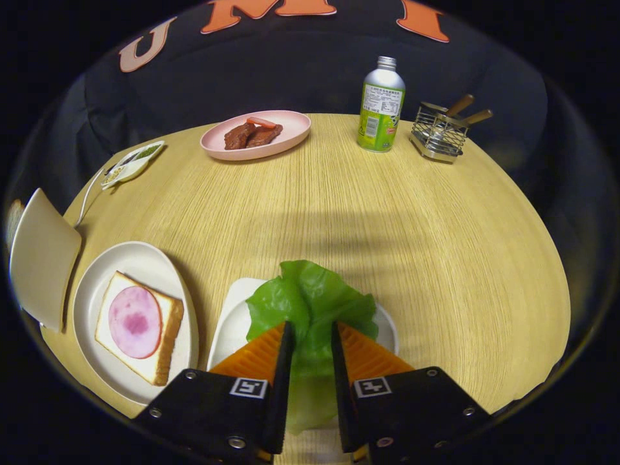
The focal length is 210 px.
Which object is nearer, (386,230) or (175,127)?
(386,230)

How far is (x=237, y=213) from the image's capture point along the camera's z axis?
0.784 feet

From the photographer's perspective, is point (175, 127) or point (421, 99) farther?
point (175, 127)

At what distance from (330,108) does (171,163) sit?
43.0 cm

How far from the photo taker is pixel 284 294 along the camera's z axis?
5.74 inches

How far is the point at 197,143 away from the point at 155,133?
0.452m

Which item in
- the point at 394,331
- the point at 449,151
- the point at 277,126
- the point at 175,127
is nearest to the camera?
the point at 394,331

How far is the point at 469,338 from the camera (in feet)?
0.438

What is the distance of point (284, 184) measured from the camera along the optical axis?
0.877 ft

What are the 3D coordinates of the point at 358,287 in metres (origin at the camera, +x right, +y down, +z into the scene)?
(0.043, 0.056, 0.178)

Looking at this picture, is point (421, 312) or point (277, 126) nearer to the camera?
point (421, 312)

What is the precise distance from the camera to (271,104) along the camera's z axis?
486 millimetres

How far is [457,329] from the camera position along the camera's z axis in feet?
0.467

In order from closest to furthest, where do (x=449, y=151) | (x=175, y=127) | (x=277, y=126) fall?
1. (x=449, y=151)
2. (x=277, y=126)
3. (x=175, y=127)

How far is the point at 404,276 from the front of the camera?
0.184 meters

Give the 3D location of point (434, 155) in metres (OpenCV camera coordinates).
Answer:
(0.211, -0.152, 0.294)

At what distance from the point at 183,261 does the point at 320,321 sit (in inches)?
6.37

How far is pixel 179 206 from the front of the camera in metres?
0.254

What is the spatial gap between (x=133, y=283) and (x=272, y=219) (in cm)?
17.2

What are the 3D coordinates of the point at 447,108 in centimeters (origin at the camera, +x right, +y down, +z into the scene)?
(40.0, -42.7, 41.5)

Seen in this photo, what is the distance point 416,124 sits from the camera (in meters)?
0.320

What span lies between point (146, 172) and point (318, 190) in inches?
14.44

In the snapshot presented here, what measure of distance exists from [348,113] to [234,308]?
0.586 metres
